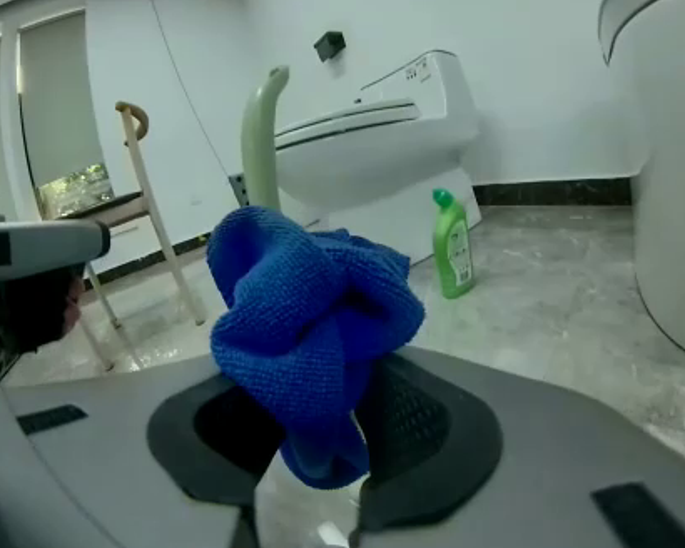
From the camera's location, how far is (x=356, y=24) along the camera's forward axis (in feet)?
3.074

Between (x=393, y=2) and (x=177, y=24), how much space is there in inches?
80.18

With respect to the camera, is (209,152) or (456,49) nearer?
(456,49)

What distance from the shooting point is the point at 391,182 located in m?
0.639

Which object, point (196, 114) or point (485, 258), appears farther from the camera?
point (196, 114)

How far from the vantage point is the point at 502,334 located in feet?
1.315

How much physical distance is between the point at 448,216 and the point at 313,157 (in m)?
0.308

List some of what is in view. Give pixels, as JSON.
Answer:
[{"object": "brush handle", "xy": [263, 141]}, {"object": "cloth", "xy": [306, 316]}]

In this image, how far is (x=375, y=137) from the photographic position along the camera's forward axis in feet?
1.678

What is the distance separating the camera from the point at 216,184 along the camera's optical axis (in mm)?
1893

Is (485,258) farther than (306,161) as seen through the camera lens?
Yes

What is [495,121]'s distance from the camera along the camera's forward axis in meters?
0.780

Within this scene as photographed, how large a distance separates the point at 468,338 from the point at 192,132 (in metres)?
2.294

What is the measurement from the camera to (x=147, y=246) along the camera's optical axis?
1706 mm

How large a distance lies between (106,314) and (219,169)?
143.5cm

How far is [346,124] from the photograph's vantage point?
0.472 meters

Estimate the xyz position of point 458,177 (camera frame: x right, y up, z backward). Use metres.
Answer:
(0.411, 0.322, -0.798)

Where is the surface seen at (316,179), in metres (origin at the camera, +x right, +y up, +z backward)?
(-0.059, 0.215, -0.548)
